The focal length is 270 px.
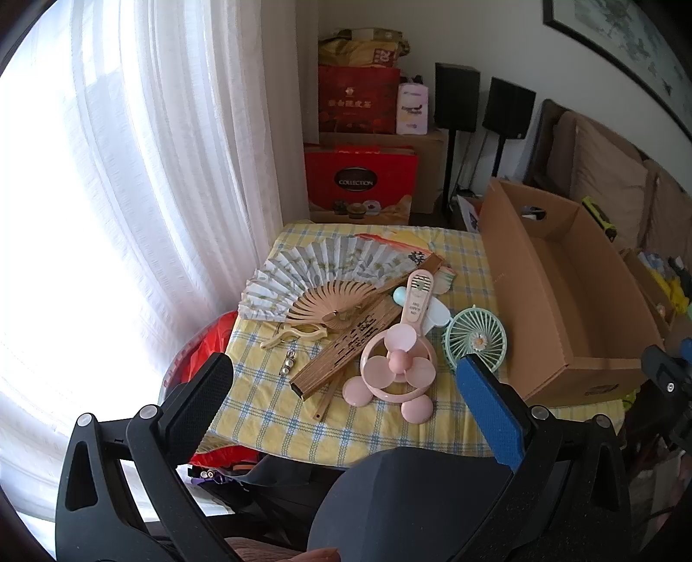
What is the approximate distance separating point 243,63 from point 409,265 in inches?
15.25

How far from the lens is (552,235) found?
18.06 inches

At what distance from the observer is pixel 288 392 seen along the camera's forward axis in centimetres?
28.3

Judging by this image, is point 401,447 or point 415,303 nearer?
point 401,447

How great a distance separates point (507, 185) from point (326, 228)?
36.4cm

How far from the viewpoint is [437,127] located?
752 mm

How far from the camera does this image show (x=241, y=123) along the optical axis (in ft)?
1.082

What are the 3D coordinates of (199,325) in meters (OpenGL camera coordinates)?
(-0.314, -0.102, -0.516)

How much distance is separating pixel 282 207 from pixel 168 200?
0.755 ft

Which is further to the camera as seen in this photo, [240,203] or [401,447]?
[240,203]

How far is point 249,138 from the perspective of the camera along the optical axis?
34.9 centimetres

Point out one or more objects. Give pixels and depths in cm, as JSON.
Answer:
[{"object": "yellow checked tablecloth", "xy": [277, 428], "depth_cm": 25.1}, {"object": "mint green round fan", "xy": [475, 339], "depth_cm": 27.5}, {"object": "pink handheld fan", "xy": [395, 363], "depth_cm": 25.4}, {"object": "open paper folding fan", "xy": [311, 276], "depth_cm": 38.3}, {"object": "white curtain", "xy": [151, 173], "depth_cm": 29.2}, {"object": "closed wooden folding fan", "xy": [346, 352], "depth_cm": 29.2}]

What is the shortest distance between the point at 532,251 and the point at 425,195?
0.583m

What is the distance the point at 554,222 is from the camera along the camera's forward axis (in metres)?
0.437

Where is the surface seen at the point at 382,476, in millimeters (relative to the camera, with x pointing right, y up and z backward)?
(33, -169, -182)

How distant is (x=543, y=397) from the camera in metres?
0.210

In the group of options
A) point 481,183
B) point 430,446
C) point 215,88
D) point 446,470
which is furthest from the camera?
point 481,183

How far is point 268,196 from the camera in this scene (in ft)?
1.430
